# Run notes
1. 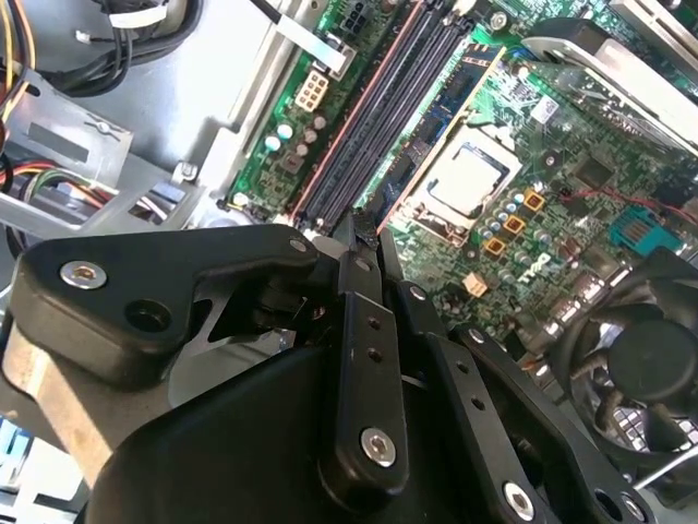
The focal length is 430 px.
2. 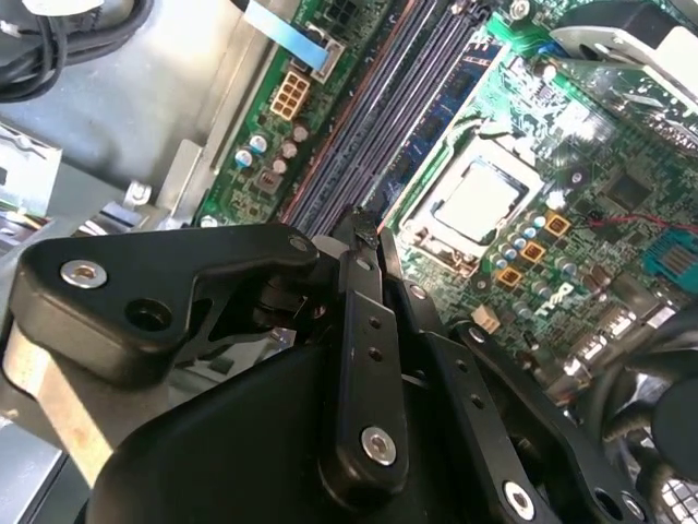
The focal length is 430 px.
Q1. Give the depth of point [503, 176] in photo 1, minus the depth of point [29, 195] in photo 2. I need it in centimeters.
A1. 9.1 centimeters.

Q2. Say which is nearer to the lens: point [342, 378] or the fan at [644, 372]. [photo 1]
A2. Point [342, 378].

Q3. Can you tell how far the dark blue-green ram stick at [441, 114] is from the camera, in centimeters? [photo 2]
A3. 19.9 centimeters.

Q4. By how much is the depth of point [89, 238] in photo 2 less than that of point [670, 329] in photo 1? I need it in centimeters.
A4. 13.4 centimeters.

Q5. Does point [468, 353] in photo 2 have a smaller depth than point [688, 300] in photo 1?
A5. Yes.

